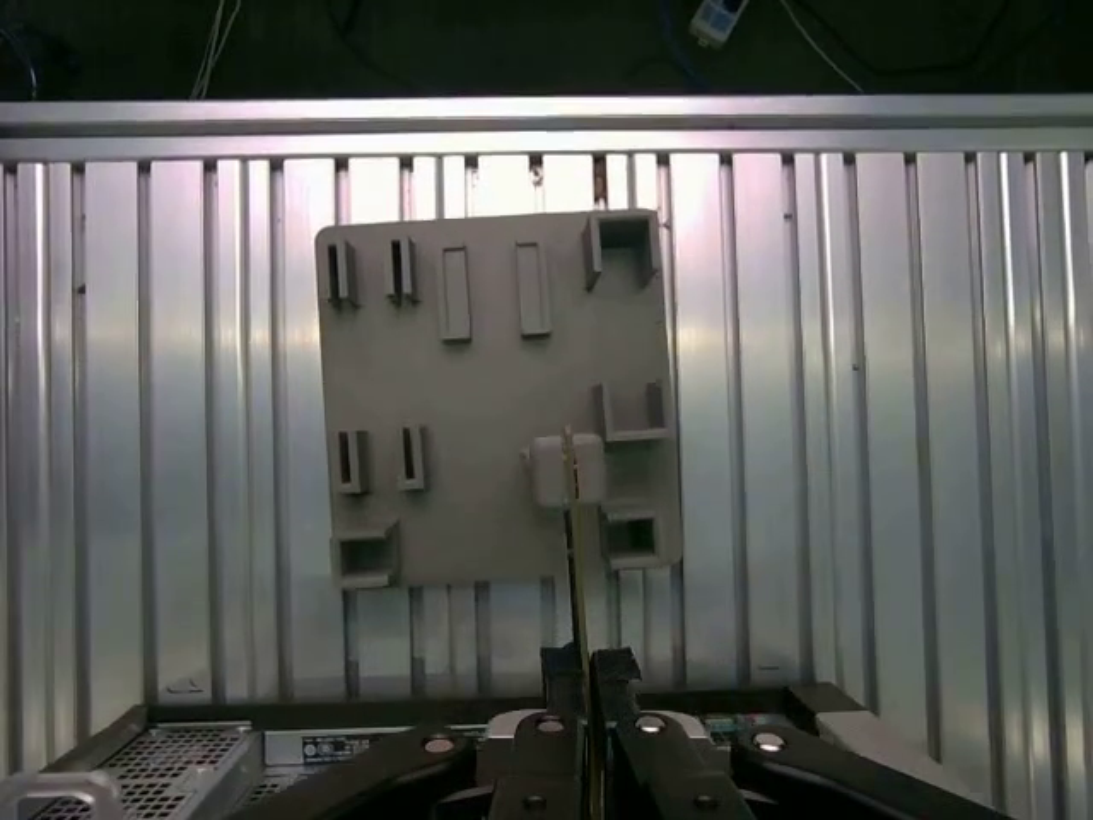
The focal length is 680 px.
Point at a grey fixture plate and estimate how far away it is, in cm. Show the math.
Pixel: (475, 333)
Edge pixels: (489, 217), (508, 577)
Apparent span = √((508 - 489)² + (577 - 217)²) = 361 px
Real span ≈ 21.7 cm
Depth = focal length × real span / apparent span = 680 × 21.7 / 361 = 40.9 cm
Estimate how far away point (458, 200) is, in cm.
41.6
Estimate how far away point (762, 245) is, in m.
0.425
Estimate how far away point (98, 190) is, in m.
0.409
